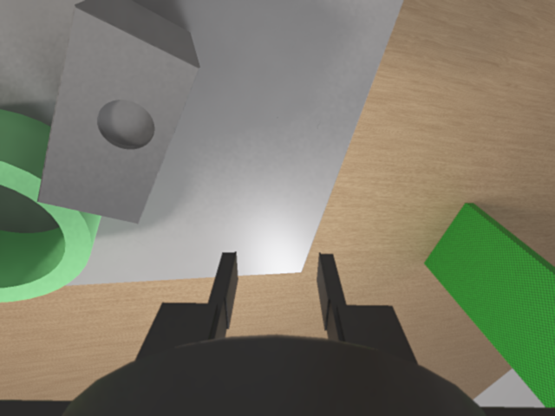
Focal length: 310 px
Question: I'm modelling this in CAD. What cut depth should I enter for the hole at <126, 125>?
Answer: 3 millimetres

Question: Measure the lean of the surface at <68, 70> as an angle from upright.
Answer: 90°

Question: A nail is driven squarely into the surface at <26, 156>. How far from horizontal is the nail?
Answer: 0°

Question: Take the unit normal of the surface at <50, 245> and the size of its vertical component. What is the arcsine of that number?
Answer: 0°

